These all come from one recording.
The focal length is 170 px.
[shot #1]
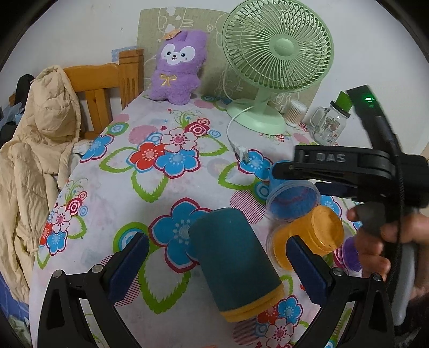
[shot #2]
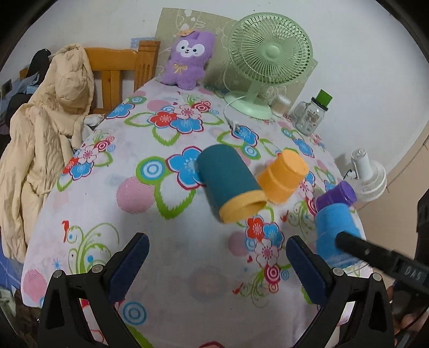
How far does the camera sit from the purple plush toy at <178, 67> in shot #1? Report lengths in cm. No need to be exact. I'd estimate 32 cm.
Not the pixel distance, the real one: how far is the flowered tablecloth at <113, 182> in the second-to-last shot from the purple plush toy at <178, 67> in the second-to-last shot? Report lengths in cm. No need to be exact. Somewhere around 31 cm.
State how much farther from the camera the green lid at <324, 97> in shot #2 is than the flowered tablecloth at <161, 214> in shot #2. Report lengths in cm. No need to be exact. Something like 21 cm.
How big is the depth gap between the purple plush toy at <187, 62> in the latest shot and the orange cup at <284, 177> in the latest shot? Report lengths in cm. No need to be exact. The gap is 16 cm.
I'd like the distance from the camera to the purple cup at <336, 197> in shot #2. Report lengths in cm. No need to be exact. Roughly 25 cm.
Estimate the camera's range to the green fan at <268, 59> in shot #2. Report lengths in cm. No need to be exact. Maybe 29 cm.
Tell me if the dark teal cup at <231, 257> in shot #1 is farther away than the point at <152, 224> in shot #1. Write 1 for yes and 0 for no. 0
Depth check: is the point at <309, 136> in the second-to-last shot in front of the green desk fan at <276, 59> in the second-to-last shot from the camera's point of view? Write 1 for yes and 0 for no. 0
